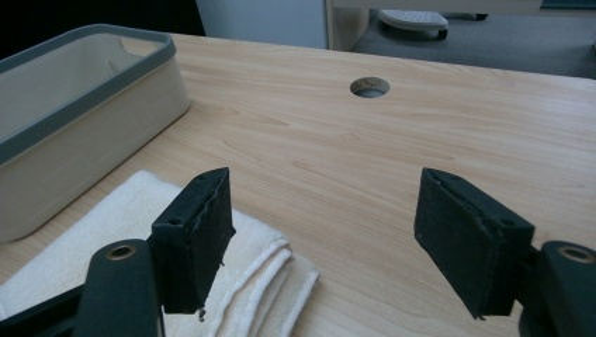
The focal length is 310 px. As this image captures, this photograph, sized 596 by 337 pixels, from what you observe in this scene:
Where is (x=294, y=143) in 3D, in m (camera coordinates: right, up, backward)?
(-0.003, 0.026, -0.326)

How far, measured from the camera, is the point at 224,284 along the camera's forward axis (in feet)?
0.581

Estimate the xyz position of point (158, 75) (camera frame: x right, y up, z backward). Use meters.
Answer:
(-0.154, 0.103, -0.336)

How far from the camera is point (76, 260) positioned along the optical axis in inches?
7.43

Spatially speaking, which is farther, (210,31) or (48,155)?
(210,31)

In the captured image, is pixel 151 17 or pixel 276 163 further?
pixel 151 17

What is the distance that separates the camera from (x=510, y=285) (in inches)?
2.63

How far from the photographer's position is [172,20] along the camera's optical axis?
1.333 m

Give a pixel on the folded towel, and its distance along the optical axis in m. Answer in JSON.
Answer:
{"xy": [128, 211], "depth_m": 0.210}

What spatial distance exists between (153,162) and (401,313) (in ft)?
0.923

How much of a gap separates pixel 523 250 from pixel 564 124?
32.4 centimetres

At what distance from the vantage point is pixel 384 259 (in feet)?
0.733

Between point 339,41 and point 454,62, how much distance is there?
1.880 feet

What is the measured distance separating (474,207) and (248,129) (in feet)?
0.991

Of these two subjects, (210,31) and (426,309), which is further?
(210,31)

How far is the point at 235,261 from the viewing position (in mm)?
183

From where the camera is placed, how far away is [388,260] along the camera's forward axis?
0.222 meters

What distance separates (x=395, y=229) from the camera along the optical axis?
24.0 cm
